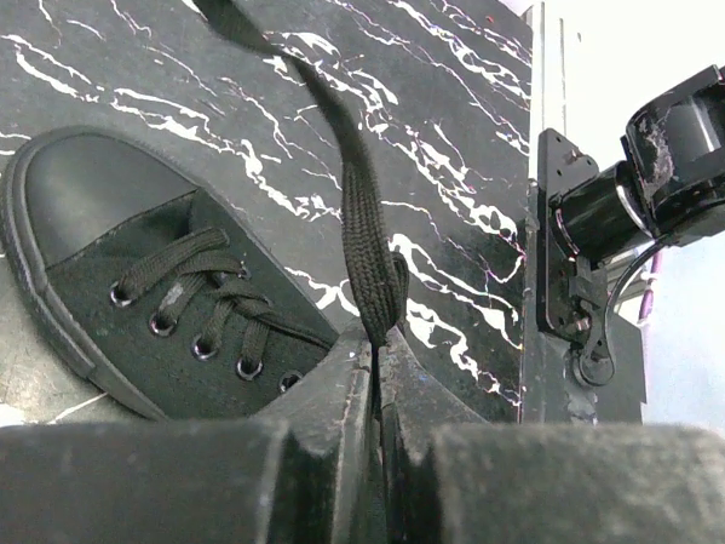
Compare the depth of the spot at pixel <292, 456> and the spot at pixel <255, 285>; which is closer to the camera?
The spot at pixel <292, 456>
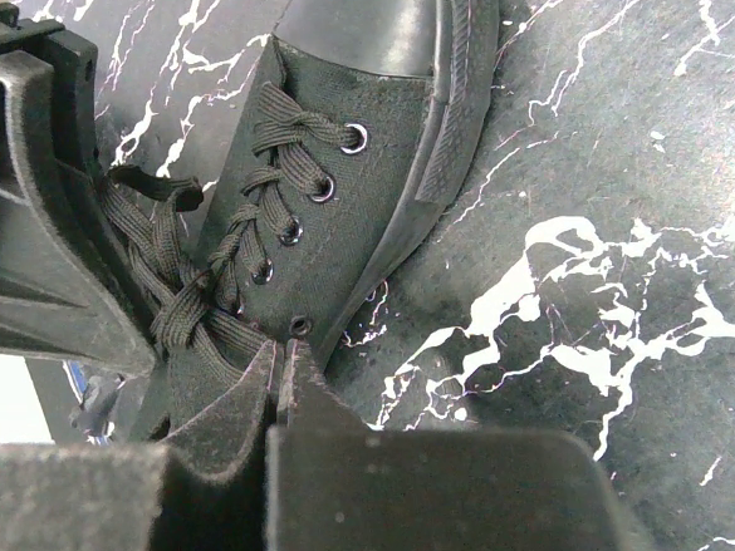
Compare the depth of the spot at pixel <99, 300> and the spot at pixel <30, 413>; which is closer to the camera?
The spot at pixel <99, 300>
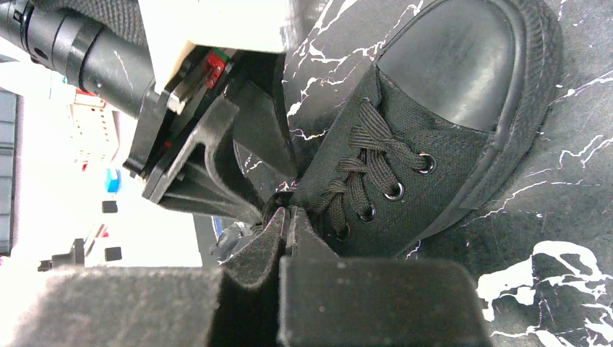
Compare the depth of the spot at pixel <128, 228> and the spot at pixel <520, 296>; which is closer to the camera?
The spot at pixel <520, 296>
